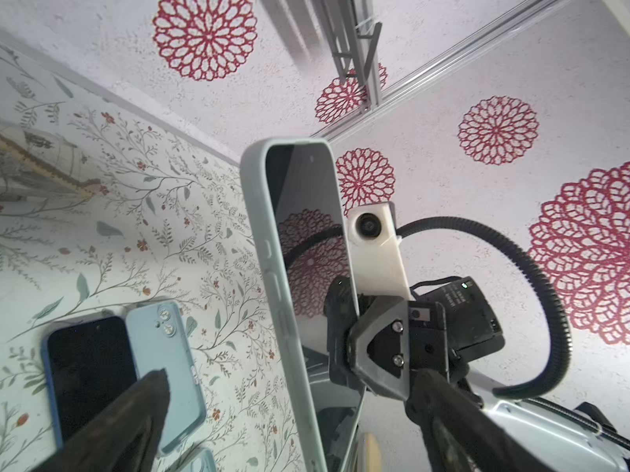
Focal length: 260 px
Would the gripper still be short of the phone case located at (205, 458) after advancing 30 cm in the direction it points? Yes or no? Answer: no
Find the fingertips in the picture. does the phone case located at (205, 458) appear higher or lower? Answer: lower
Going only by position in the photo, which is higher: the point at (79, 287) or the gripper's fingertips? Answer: the point at (79, 287)
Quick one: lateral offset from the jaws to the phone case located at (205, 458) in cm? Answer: left: 10.6 cm
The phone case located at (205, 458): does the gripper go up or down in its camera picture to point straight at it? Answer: down
